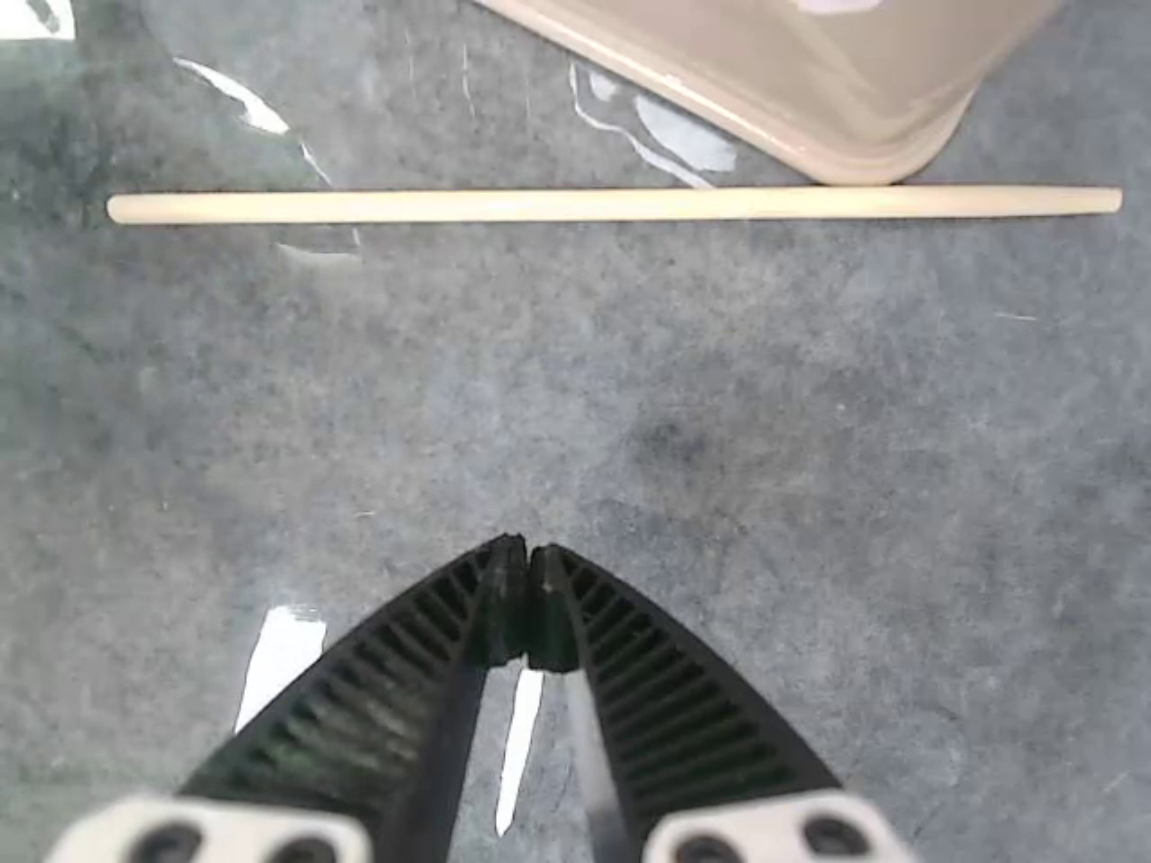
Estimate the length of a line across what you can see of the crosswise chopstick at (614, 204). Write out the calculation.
True size ≈ 19.9 cm
Edge pixels: (106, 210), (1121, 200)
Size in pixels = √((1121 − 106)² + (210 − 200)²) = 1015 px
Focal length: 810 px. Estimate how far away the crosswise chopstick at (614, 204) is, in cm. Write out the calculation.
Distance = focal length × true size / size in pixels = 810 × 19.9 / 1015 = 15.9 cm
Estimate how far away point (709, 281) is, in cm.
15.9
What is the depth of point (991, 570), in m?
0.155
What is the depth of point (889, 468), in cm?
15.7
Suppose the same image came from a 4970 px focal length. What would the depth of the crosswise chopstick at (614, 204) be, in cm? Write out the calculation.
Distance = focal length × true size / size in pixels = 4970 × 19.9 / 1015 = 97.4 cm
